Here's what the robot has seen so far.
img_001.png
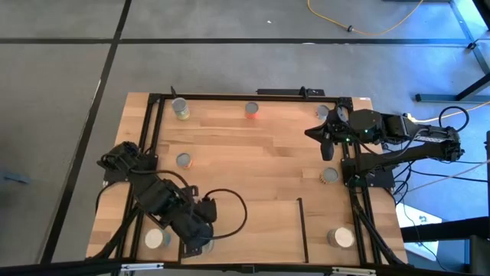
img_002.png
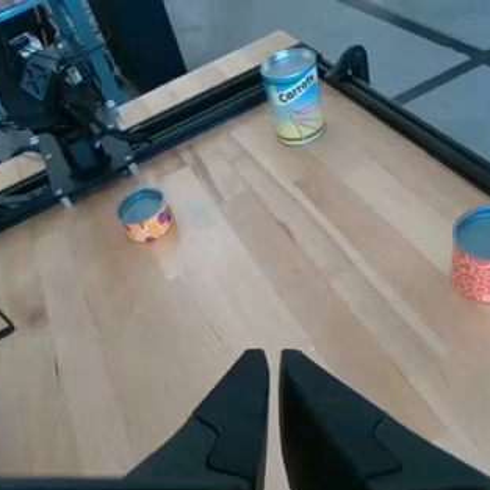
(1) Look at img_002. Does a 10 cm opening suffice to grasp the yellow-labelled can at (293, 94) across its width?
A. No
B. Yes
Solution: B.
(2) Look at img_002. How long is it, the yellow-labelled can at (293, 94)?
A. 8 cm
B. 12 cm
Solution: B.
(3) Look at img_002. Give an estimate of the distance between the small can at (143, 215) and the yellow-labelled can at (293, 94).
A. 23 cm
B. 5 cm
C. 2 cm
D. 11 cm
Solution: A.
